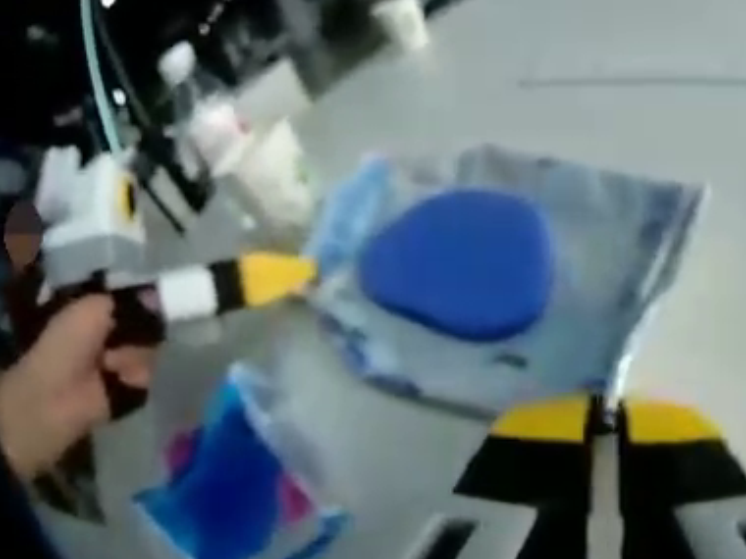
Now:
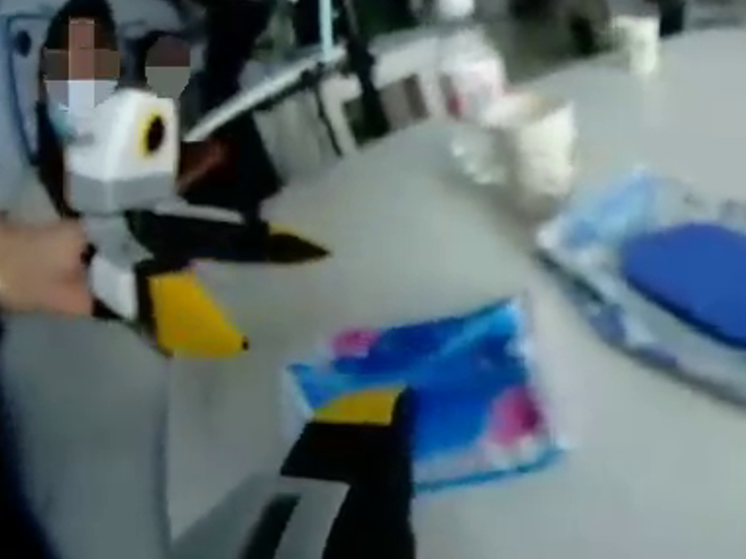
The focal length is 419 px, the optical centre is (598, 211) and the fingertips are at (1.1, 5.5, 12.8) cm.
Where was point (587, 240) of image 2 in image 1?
[330, 262]
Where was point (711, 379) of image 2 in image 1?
[458, 401]
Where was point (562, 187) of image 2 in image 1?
[304, 209]
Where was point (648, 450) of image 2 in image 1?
[414, 503]
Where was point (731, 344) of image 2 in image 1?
[483, 341]
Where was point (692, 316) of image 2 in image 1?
[435, 322]
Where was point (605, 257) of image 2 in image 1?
[343, 279]
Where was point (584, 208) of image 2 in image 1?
[322, 226]
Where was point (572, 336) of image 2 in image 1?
[331, 378]
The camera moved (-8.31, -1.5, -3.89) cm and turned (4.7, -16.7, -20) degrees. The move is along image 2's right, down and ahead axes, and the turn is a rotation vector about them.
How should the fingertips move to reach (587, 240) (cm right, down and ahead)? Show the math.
In image 1: (330, 262)
Lens distortion: too large to triangulate
Estimated depth ≈ 26.6 cm
Right of the camera = (x - centre x) · depth / focal length = (587 - 598) · 26.6 / 419 = -0.7 cm
Down from the camera = (y - centre y) · depth / focal length = (240 - 211) · 26.6 / 419 = 1.8 cm
Offset = (right, down, depth) - fingertips = (-0.7, 1.8, 26.6) - (1.1, 5.5, 12.8) = (-1.8, -3.7, 13.8) cm
Would closing now pinch that exact spot? no
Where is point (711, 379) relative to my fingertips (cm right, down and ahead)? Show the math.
In image 1: (458, 401)
Lens distortion: too large to triangulate
Estimated depth ≈ 17.7 cm
Right of the camera ≈ 5.2 cm
Down from the camera ≈ 7.8 cm
Offset = (right, down, depth) - fingertips = (5.2, 7.8, 17.7) - (1.1, 5.5, 12.8) = (4.1, 2.3, 4.9) cm
Would closing now pinch that exact spot? no
